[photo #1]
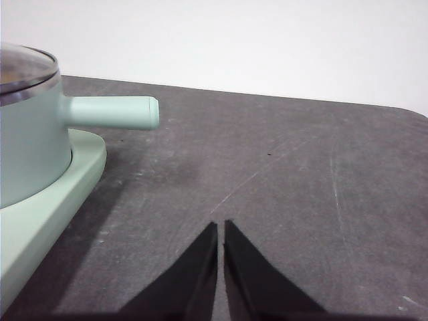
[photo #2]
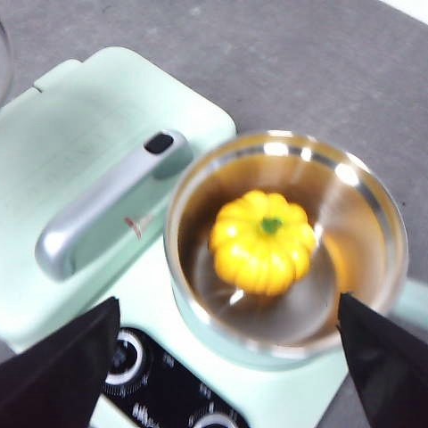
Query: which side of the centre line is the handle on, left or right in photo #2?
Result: left
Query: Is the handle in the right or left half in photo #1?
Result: left
